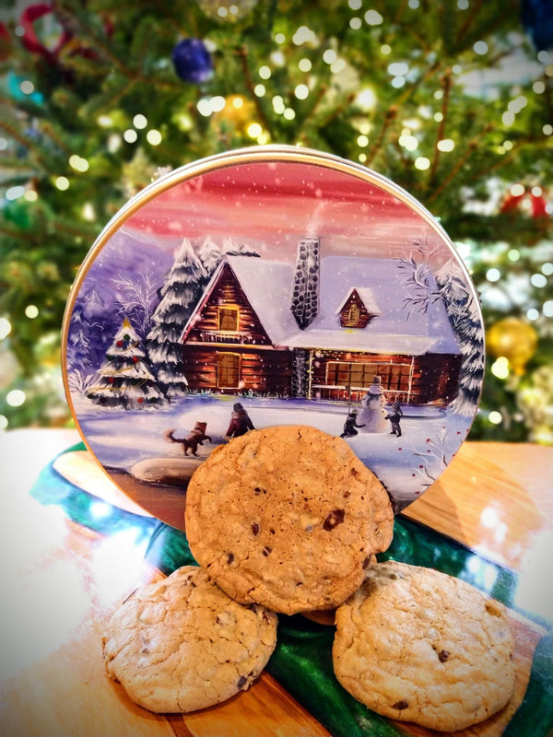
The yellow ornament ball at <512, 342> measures 55 mm across.
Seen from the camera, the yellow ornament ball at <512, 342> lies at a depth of 756 mm.
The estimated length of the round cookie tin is 229 mm.
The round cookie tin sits 379 mm from the camera.
